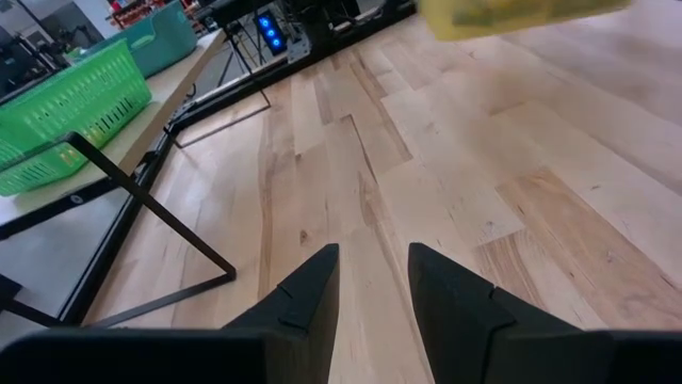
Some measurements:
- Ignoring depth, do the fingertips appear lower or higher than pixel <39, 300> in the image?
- The fingertips are higher in the image.
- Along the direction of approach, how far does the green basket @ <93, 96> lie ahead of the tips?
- 19.9 cm.
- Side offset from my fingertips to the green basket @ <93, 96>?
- 22.1 cm left, roughly.
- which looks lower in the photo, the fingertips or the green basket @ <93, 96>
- In the photo, the fingertips appear lower than the green basket @ <93, 96>.
